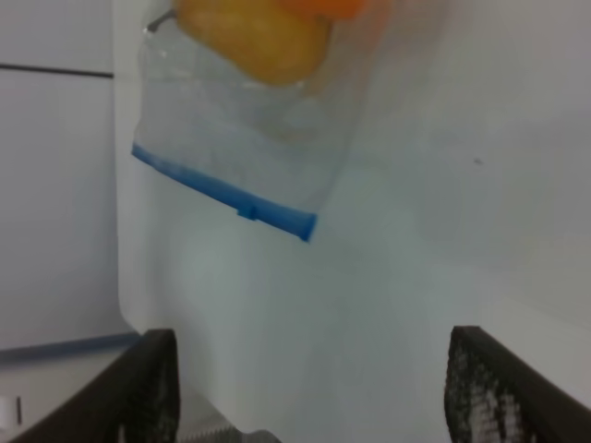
Q1. is the surface at (499, 87) nearer to camera compared to the surface at (385, 65)
A. No
B. Yes
A1. B

Q2. is the surface at (279, 96) nearer to camera compared to the surface at (87, 189)
A. Yes
B. No
A2. A

Q3. is the surface at (555, 314) nearer to camera compared to the surface at (291, 77)
A. Yes
B. No
A3. A

Q4. Along the viewing direction, how far away is the surface at (404, 278)?
A. 31 centimeters
B. 56 centimeters
A4. A

Q5. Give me the direct distance from the surface at (499, 87) to the surface at (87, 189).
A. 68 centimeters
B. 129 centimeters
A5. A

